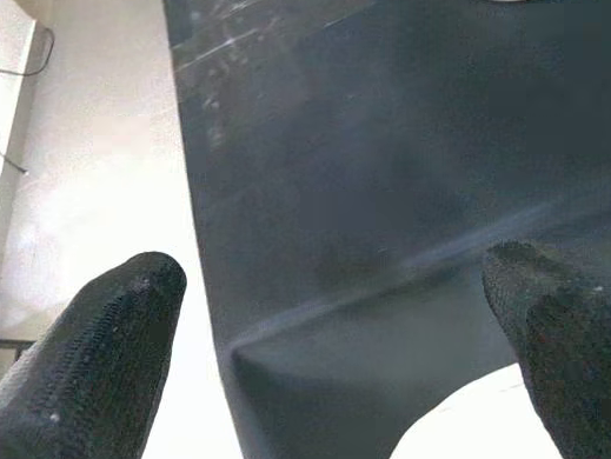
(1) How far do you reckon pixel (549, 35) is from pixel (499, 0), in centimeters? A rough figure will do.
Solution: 3
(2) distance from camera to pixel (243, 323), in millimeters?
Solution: 219
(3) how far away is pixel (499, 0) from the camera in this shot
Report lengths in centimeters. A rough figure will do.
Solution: 23
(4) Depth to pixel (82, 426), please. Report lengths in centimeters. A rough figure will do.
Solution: 6
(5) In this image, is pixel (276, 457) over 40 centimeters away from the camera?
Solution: no
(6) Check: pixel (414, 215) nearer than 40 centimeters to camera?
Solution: yes
